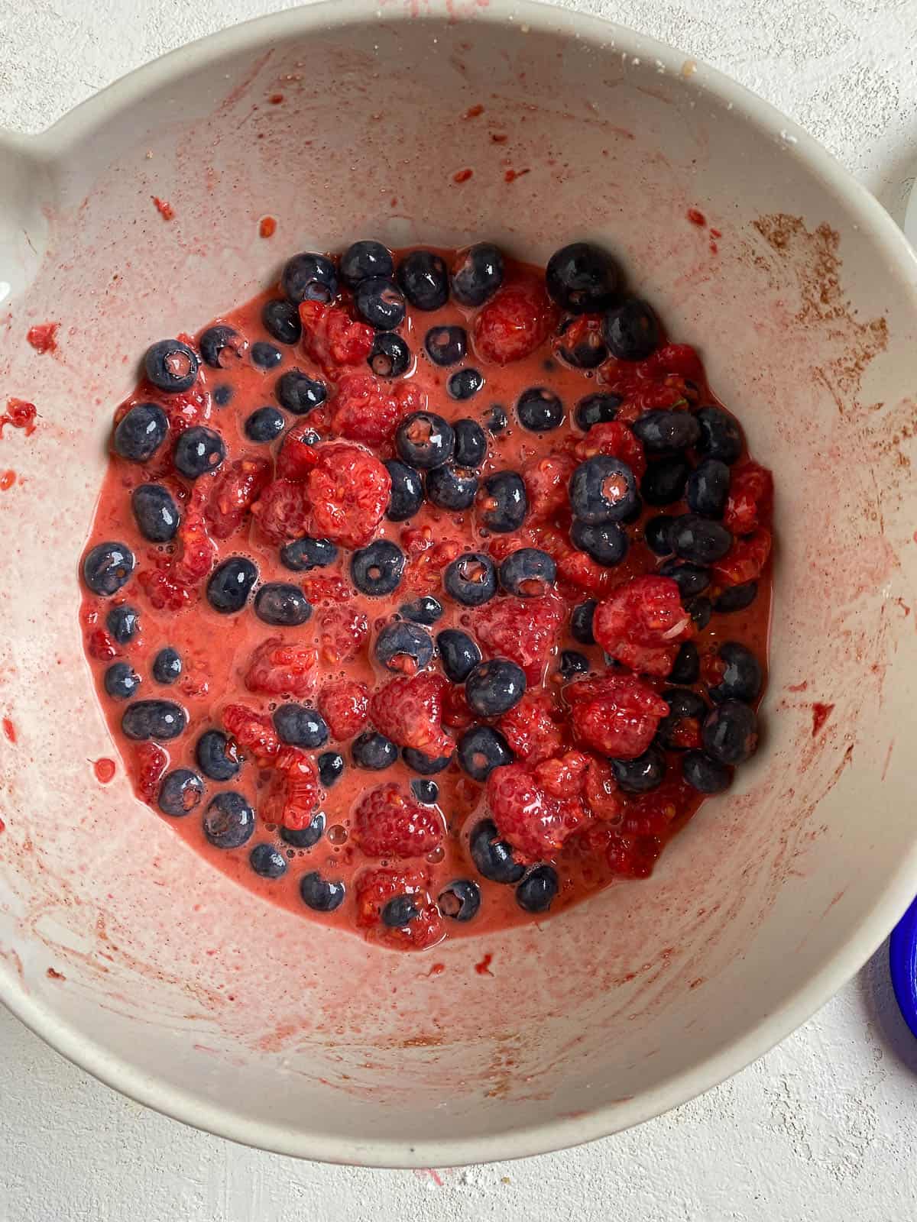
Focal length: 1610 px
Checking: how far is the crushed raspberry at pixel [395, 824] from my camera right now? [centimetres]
40.6 centimetres
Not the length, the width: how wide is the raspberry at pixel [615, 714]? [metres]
0.020 metres
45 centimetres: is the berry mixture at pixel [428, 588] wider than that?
No
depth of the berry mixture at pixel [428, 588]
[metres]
0.416 metres
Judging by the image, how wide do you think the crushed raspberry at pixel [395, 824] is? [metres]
0.023 metres
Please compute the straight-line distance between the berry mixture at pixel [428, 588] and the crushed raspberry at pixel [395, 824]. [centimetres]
6.1 centimetres
